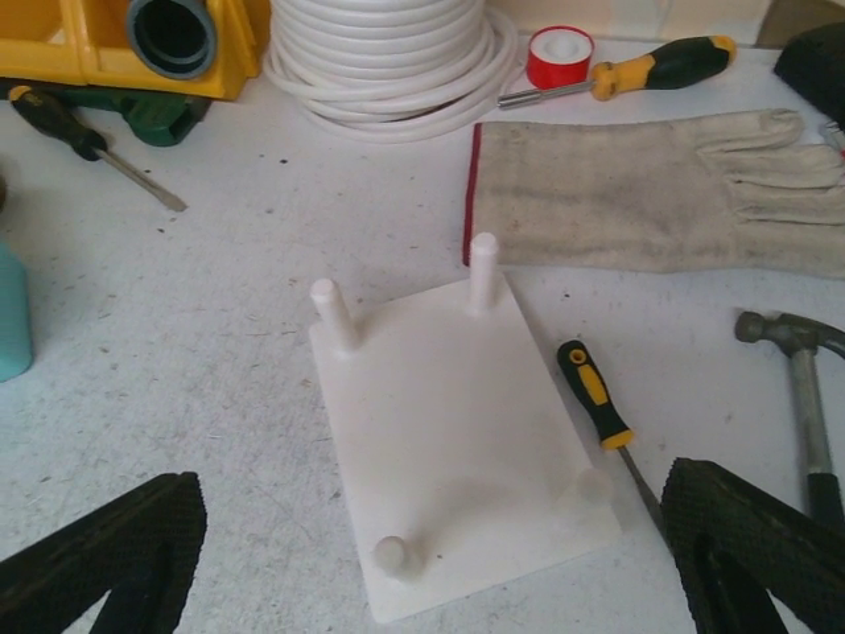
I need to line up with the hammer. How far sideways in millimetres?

right by 204 mm

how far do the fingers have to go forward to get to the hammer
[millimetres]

175 mm

